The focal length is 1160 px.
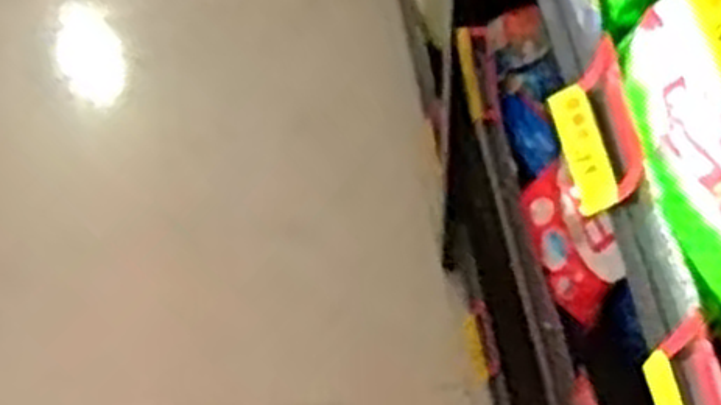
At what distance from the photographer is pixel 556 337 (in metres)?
1.107

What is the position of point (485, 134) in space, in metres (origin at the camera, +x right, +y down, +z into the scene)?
(0.136, -0.074, 1.267)

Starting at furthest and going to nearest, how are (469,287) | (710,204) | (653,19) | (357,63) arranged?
(357,63)
(469,287)
(653,19)
(710,204)

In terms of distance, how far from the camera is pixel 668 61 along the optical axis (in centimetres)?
72.6

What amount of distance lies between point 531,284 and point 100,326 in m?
1.455

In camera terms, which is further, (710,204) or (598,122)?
(598,122)

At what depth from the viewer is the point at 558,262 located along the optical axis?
1159 millimetres

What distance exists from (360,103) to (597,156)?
1688 millimetres

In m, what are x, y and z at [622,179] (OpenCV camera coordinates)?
(0.175, -0.015, 0.768)

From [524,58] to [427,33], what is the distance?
0.568 meters

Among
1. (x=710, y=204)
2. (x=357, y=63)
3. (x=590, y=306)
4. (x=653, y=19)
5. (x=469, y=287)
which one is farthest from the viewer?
(x=357, y=63)

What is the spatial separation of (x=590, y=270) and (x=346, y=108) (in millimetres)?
1429

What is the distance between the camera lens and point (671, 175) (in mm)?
690

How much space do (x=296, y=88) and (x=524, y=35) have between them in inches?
49.26

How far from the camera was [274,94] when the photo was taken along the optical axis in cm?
246.3

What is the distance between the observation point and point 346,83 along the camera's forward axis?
2489mm

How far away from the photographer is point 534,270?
1197 mm

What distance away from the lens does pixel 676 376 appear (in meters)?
0.692

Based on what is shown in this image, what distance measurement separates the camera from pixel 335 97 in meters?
2.474

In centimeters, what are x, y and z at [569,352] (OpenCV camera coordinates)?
(20.0, 14.4, 110.5)

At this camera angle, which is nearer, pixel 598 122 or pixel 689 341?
pixel 689 341

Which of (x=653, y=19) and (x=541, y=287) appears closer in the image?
(x=653, y=19)

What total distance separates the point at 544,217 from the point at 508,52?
0.204m
